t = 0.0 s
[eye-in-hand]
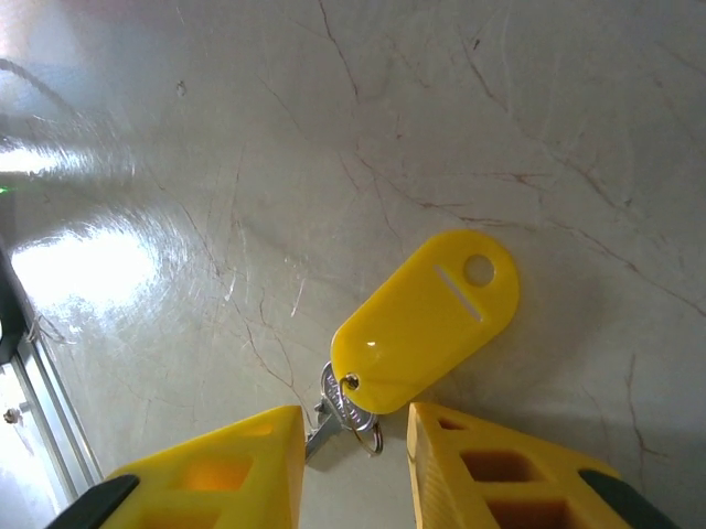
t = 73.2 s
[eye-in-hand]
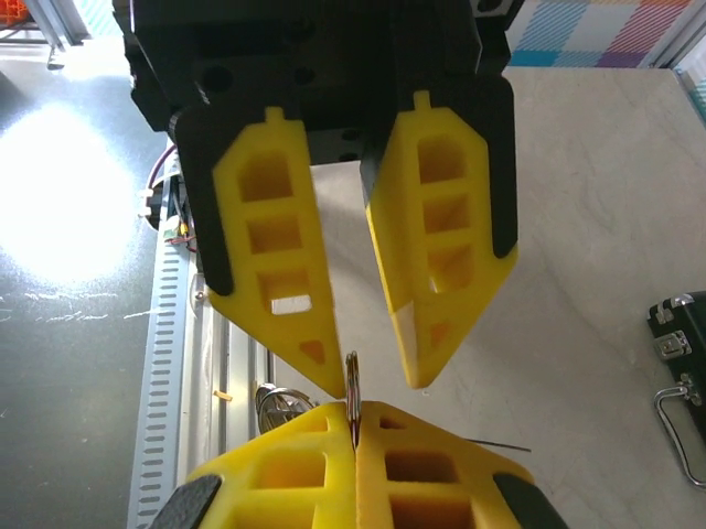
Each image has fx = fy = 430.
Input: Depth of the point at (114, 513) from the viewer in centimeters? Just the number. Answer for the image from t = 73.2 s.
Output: 40.2
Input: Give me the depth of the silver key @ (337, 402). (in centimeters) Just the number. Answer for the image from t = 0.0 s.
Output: 10.8
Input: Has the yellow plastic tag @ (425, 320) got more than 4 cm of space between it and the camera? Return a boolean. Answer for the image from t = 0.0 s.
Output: true
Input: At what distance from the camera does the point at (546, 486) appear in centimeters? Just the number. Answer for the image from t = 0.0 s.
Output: 6.0
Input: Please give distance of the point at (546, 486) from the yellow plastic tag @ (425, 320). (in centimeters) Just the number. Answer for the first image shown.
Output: 3.5
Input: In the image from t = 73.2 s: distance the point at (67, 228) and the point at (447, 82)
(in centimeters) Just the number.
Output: 56.0
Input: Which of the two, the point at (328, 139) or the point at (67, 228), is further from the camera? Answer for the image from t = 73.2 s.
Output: point at (67, 228)
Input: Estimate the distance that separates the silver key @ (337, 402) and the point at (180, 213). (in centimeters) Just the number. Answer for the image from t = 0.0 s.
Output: 7.6
